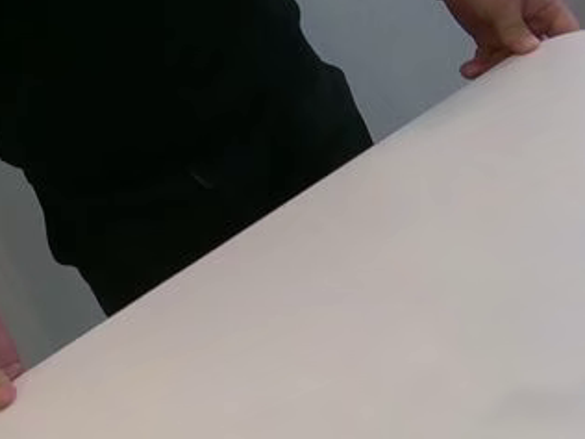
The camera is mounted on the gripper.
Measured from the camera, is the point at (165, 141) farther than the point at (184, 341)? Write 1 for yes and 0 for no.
1
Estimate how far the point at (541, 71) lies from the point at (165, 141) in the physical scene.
34.7 centimeters
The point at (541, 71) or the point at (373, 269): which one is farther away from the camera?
The point at (541, 71)
